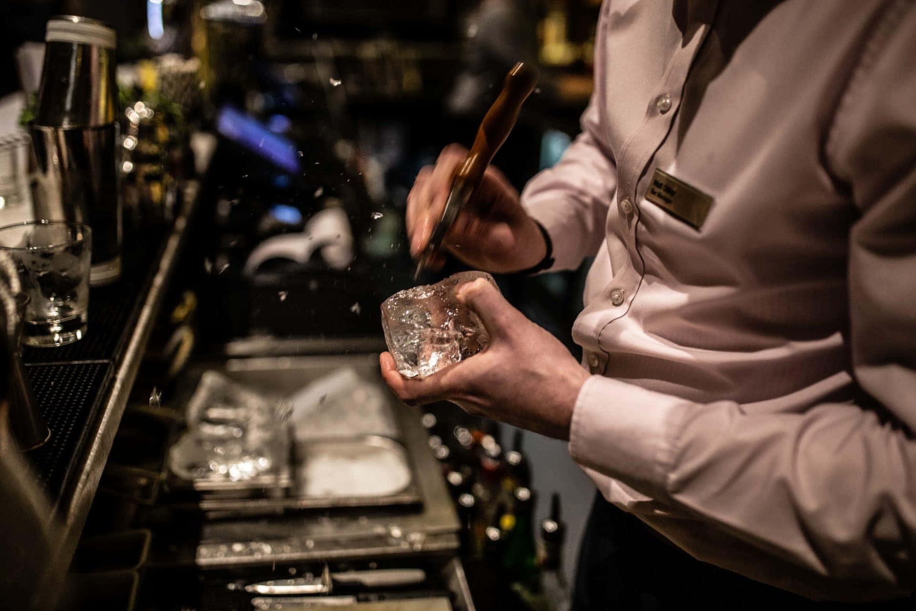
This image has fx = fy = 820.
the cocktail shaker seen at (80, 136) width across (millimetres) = 90
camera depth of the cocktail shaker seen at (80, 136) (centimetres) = 84.2
